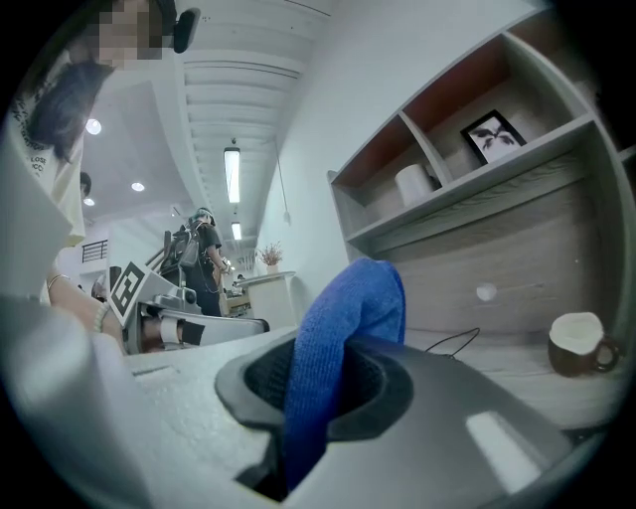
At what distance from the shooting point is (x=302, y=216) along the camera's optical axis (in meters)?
1.22

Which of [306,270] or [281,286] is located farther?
[306,270]

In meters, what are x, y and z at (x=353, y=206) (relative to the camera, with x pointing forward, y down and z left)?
(0.524, -0.174, -0.125)

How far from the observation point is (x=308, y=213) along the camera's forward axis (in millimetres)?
1109

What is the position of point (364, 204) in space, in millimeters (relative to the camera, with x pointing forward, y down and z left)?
(550, -192, -175)

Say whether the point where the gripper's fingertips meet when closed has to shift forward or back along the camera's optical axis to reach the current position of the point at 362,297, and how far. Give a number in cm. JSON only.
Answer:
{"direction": "back", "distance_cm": 2.0}

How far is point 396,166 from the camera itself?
40.7cm

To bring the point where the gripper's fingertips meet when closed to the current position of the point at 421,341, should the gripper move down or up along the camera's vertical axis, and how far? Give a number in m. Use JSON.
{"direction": "down", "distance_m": 0.190}

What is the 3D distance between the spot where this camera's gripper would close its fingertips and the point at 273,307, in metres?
1.03

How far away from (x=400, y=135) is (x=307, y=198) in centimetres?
85.4

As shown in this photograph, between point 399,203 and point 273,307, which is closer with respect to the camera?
point 399,203

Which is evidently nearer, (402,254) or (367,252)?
(402,254)

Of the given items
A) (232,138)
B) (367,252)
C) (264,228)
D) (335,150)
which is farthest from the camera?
(264,228)

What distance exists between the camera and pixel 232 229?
12.703 ft

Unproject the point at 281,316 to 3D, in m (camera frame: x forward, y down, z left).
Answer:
(1.048, 0.466, 0.276)

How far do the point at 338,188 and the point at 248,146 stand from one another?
7.126ft

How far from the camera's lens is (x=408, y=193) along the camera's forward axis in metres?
0.30

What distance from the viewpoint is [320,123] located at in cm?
80.1

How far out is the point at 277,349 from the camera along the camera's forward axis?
0.232ft

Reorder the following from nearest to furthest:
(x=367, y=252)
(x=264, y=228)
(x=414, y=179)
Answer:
(x=414, y=179) < (x=367, y=252) < (x=264, y=228)

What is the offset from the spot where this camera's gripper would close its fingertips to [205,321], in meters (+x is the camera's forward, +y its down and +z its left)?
(0.001, 0.007, 0.094)

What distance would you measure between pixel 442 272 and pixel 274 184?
2.11m

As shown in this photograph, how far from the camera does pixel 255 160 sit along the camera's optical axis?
2123 mm

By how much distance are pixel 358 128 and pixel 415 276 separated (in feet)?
2.19

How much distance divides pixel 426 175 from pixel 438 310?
14.24 inches

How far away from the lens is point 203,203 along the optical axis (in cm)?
242.5

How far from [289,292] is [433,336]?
1623 millimetres
